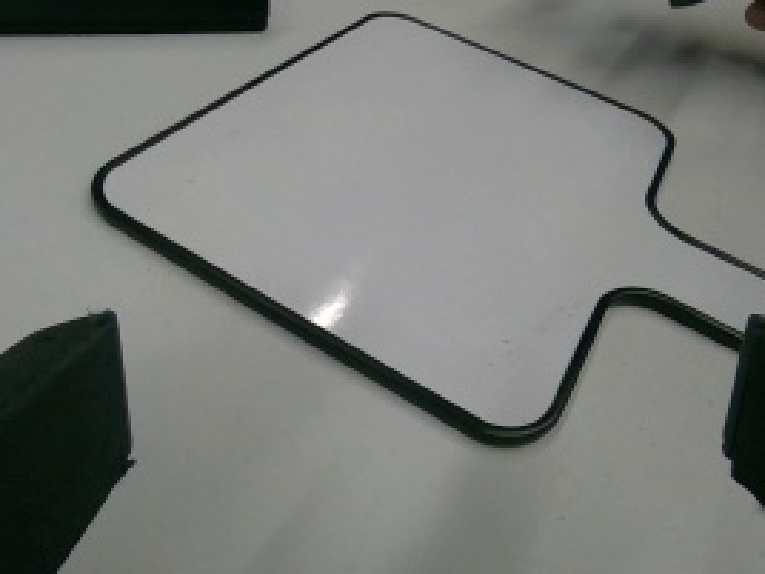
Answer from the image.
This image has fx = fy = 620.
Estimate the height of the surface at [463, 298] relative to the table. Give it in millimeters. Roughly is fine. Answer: Roughly 0 mm.
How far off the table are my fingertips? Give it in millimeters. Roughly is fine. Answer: Roughly 52 mm.
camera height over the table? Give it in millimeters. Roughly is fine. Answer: Roughly 138 mm.
